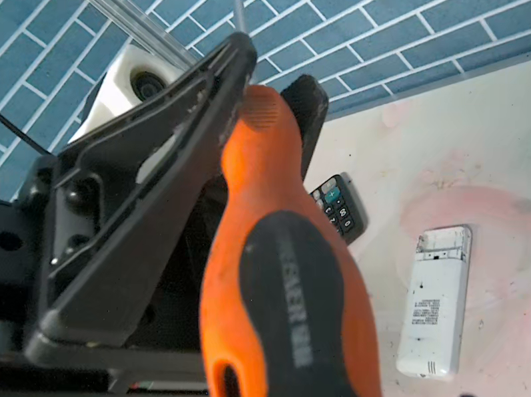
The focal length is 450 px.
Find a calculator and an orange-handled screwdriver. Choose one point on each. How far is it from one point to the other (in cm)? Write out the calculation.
Calculator: pixel (337, 193), depth ≈ 58.9 cm
Orange-handled screwdriver: pixel (288, 323), depth ≈ 6.8 cm
Difference in the image plane ≈ 2.7 cm
Depth difference = 58.9 - 6.8 = 52.1 cm
Distance = sqrt(difference in the image plane^2 + depth difference^2) = sqrt(2.7^2 + 52.1^2) = 52.2 cm
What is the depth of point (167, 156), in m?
0.114
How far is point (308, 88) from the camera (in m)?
0.129
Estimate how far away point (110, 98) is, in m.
0.177
